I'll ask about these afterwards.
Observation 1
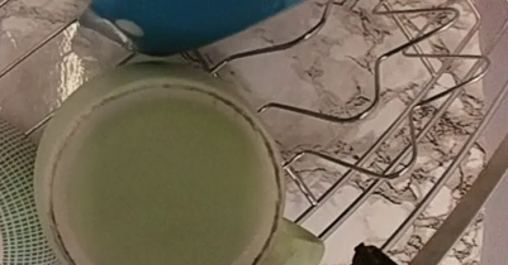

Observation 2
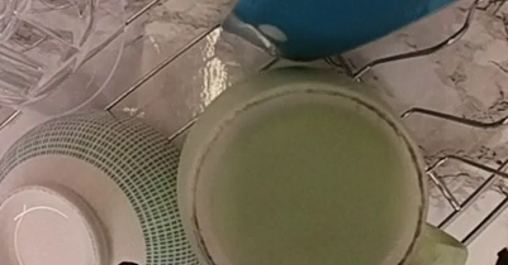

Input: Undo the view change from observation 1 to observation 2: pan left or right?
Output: Right.
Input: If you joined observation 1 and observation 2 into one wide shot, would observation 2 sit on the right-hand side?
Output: No.
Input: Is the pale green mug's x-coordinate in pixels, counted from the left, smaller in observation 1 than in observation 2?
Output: Yes.
